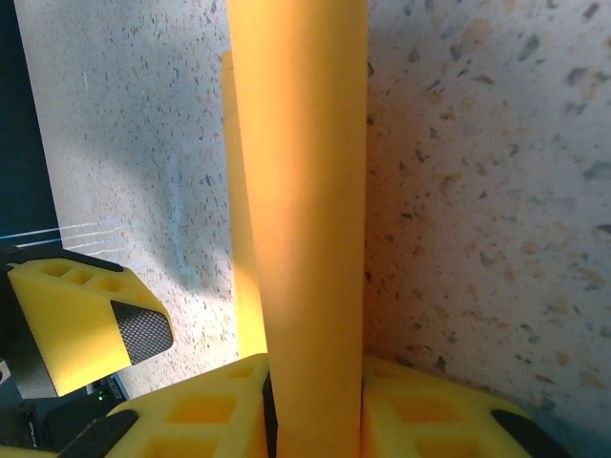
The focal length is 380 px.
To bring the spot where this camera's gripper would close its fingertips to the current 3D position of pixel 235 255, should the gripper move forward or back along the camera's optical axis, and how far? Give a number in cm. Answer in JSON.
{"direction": "forward", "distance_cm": 4.1}

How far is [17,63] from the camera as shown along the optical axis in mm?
511

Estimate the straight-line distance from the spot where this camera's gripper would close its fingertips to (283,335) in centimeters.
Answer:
4.4

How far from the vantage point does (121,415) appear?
6.2 cm

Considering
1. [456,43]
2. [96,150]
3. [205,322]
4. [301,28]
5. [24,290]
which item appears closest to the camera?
[301,28]

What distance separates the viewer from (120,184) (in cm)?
24.6

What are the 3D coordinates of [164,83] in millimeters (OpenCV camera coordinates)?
(-61, -64, 159)

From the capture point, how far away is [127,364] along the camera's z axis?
0.481ft

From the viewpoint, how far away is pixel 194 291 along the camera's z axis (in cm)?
17.8

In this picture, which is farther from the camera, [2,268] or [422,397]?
[2,268]

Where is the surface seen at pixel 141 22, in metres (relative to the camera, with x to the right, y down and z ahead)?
(-0.074, -0.094, 0.165)

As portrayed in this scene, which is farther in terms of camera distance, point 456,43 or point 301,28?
point 456,43

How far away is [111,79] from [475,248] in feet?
0.75

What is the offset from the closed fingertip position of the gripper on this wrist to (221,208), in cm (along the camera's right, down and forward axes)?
(-3.3, -4.4, 4.6)

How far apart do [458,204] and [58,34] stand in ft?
1.21

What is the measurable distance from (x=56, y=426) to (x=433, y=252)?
1.499 feet

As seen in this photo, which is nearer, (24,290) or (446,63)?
(446,63)

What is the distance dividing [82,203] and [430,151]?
0.39 m

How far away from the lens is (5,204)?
0.55 m

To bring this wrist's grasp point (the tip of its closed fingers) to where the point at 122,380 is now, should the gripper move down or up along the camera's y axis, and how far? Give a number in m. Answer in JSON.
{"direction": "down", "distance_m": 0.121}

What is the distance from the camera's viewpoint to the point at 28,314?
0.461 feet

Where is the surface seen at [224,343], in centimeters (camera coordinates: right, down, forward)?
(-3.6, 4.8, 16.2)

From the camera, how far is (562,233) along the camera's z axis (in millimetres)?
56

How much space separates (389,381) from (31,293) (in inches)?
5.33

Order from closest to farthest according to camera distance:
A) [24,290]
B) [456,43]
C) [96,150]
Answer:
[456,43] → [24,290] → [96,150]

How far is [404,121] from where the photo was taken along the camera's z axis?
0.07 m
